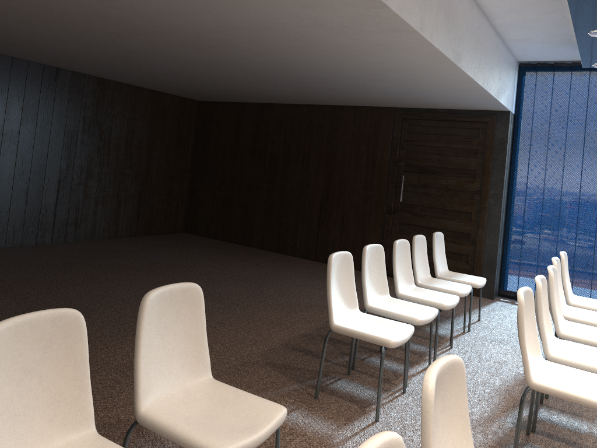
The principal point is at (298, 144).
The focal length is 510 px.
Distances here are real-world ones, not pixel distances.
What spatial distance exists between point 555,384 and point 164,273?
4.55 meters

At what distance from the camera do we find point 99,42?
5066mm

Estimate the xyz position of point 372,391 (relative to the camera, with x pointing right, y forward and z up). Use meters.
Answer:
(0.50, 3.45, -1.66)

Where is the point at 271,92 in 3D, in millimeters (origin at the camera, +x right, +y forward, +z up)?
(-381, 7334, 754)

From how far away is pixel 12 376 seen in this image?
5.25 ft

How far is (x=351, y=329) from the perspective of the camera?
322 cm

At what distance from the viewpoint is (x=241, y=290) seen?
5718mm

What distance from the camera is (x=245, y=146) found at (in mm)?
8875

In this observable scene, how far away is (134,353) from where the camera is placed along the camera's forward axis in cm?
199

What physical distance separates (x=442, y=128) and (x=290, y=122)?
251 centimetres

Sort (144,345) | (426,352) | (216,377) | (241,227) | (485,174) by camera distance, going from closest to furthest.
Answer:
(144,345)
(216,377)
(426,352)
(485,174)
(241,227)

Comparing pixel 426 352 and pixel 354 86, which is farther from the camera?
pixel 354 86

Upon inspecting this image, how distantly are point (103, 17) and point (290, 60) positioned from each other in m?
1.73

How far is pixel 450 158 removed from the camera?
7.05 metres

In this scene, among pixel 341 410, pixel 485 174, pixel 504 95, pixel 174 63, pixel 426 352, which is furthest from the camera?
pixel 485 174

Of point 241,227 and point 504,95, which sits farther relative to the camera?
point 241,227

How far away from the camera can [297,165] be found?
27.2ft

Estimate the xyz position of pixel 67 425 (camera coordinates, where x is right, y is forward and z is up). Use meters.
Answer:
(-0.77, 1.71, -0.94)

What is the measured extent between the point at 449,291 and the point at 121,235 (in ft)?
18.1

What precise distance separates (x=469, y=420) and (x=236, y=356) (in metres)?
2.42

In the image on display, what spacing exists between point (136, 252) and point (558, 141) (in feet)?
19.3

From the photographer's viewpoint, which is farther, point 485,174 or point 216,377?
point 485,174

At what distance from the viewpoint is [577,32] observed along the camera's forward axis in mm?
4615
